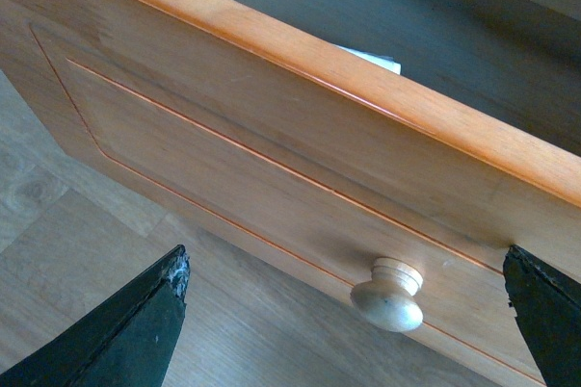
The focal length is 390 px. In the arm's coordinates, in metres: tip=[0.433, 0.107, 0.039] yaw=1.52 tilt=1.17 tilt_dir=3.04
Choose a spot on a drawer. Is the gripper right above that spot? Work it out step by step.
Drawer: at (290, 154)
Going straight down, the gripper lands: below the image
Offset right in the image ≈ -0.014 m
Offset up in the image ≈ 0.026 m
Image right, in the arm's axes = (cos(yaw), sin(yaw)) = (cos(1.52), sin(1.52)) = (0.051, 0.999)
Image up, in the arm's axes = (-sin(yaw), cos(yaw)) = (-0.999, 0.051)
Move = offset right × image right + offset up × image up = -0.014 × (0.051, 0.999) + 0.026 × (-0.999, 0.051) = (-0.027, -0.013) m
Goal = tip + move = (0.433, 0.107) + (-0.027, -0.013) = (0.406, 0.094) m
Distance to move = √((-0.027)² + (-0.013)²) = 0.030 m
Lined up (within 0.02 m)? 0.030 ≥ 0.02, so no
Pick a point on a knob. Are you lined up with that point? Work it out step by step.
Knob: at (387, 295)
Going straight down, the gripper lands: below the image
Offset right in the image ≈ 0.019 m
Offset up in the image ≈ -0.003 m
Image right, in the arm's axes = (cos(yaw), sin(yaw)) = (cos(1.52), sin(1.52)) = (0.051, 0.999)
Image up, in the arm's axes = (-sin(yaw), cos(yaw)) = (-0.999, 0.051)
Move = offset right × image right + offset up × image up = 0.019 × (0.051, 0.999) + (-0.003) × (-0.999, 0.051) = (0.004, 0.019) m
Goal = tip + move = (0.433, 0.107) + (0.004, 0.019) = (0.437, 0.126) m
Distance to move = √(0.004² + 0.019²) = 0.019 m
Lined up (within 0.02 m)? 0.019 < 0.02, so yes
